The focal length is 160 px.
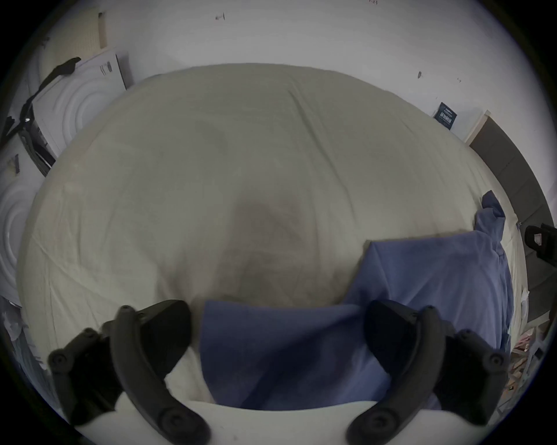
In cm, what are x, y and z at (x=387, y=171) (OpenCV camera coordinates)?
(10.1, -4.8, 12.7)

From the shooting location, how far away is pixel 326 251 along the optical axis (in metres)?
0.087

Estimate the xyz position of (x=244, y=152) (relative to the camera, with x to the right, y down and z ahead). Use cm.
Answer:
(-2.6, -5.4, 11.7)

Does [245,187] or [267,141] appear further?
[267,141]

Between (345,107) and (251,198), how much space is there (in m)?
0.217

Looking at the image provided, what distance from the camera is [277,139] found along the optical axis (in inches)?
5.07

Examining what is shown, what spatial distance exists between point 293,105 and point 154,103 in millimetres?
241

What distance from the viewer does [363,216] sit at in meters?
0.100

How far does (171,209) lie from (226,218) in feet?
0.127

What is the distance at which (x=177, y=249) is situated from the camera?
8.0 cm

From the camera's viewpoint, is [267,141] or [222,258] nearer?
[222,258]

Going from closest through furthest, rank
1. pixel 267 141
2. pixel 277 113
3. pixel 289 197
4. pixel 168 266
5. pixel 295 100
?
pixel 168 266, pixel 289 197, pixel 267 141, pixel 277 113, pixel 295 100

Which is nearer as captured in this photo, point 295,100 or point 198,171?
point 198,171

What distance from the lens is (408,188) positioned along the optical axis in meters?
0.121

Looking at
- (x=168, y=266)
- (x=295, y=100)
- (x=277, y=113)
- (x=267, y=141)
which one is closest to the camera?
(x=168, y=266)

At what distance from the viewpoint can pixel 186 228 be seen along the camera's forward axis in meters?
0.086

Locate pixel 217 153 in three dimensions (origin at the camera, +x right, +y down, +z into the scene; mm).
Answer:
(-48, -54, 115)

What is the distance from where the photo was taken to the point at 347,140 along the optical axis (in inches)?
5.58

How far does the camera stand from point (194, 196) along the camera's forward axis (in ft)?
0.314

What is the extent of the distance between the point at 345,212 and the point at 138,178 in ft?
0.525

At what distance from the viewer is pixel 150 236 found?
0.081m

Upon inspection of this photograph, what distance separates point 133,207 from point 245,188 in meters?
0.085

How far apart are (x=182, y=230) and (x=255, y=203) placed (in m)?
0.046
